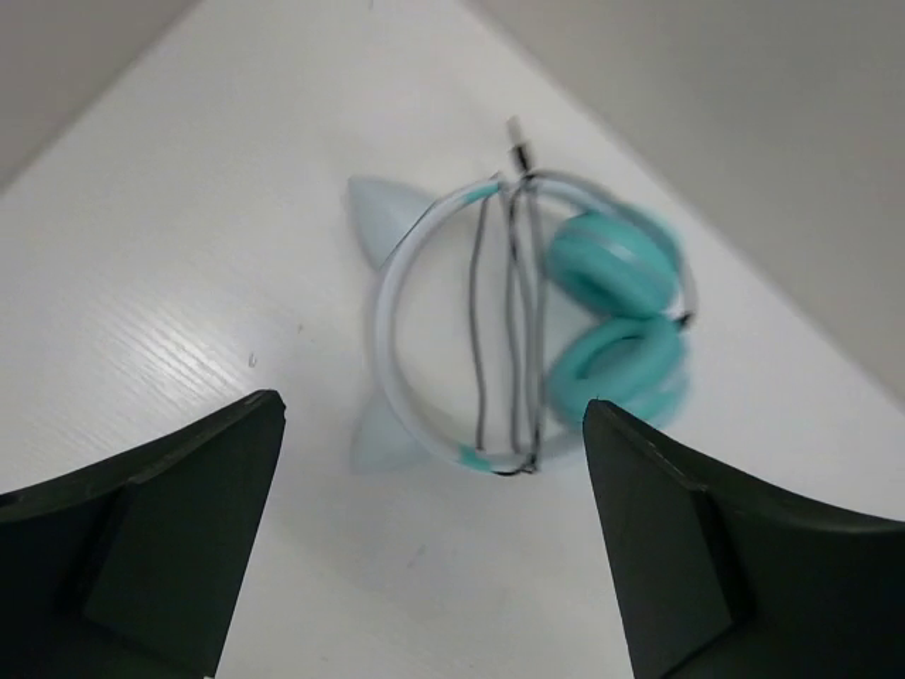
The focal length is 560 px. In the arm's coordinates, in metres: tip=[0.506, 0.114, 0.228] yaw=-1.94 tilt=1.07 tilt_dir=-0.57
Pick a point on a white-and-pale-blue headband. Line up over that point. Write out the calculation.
White-and-pale-blue headband: at (385, 335)
Where the gripper would land: (330, 419)
Offset right in the picture ≈ 0.030 m
Offset up in the picture ≈ 0.052 m
Picture right, in the arm's axes = (cos(yaw), sin(yaw)) = (cos(-1.94), sin(-1.94)) = (-0.361, -0.933)
Picture up, in the arm's axes = (-sin(yaw), cos(yaw)) = (0.933, -0.361)
Move = offset right · picture right + offset up · picture up = 0.030 · (-0.361, -0.933) + 0.052 · (0.933, -0.361) = (0.038, -0.047) m
Target = tip + move = (0.506, 0.114) + (0.038, -0.047) = (0.544, 0.067) m
Length of the move = √(0.038² + (-0.047)²) = 0.060 m
Lined up before the move (within 0.02 m)? 0.060 ≥ 0.02, so no
